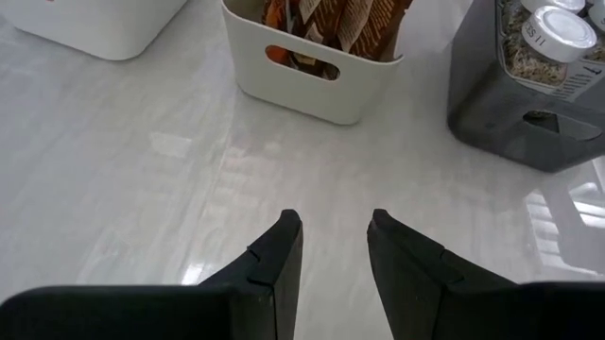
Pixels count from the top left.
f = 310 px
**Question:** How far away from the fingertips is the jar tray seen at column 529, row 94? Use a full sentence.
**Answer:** Right now, the jar tray seen at column 529, row 94 is 210 millimetres from the gripper tips.

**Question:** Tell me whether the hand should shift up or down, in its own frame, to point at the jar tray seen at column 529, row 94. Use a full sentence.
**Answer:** For pointing at the jar tray seen at column 529, row 94, the required vertical shift in gripper coordinates is up.

